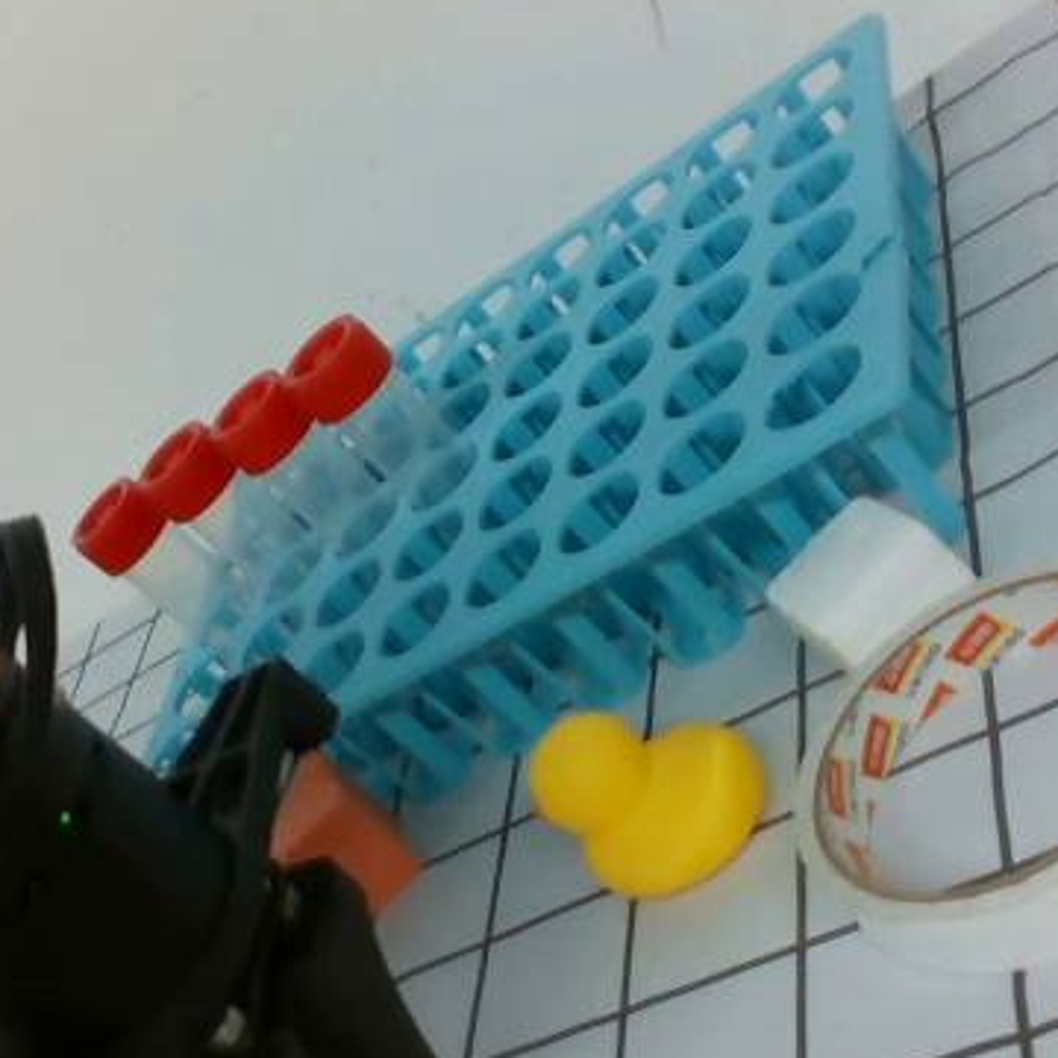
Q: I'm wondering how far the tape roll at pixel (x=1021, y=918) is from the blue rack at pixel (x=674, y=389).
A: 7.4 inches
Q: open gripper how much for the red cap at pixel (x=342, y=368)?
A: 1.2 inches
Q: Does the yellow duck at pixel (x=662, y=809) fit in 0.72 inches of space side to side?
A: nope
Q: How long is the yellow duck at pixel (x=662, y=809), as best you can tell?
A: 2.0 inches
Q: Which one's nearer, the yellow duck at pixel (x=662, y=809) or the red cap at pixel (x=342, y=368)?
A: the yellow duck
